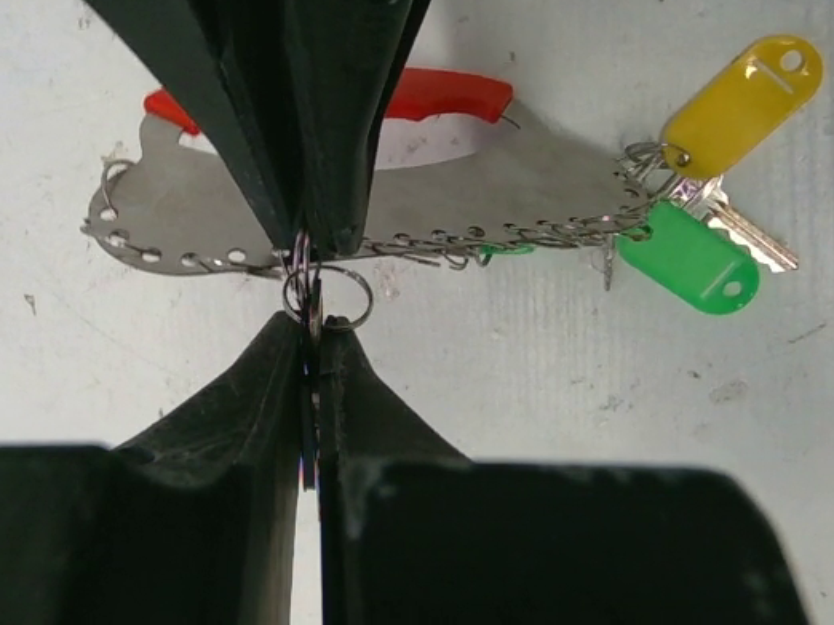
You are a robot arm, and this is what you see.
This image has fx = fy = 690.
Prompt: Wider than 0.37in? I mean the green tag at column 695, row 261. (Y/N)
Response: Y

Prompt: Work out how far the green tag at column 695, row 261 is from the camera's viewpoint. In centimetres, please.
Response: 21.6cm

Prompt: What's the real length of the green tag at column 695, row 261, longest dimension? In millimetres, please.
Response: 38mm

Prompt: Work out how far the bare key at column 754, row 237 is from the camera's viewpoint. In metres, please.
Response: 0.212m

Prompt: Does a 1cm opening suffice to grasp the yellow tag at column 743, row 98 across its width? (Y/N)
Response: N

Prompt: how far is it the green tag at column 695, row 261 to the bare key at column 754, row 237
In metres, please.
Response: 0.019m

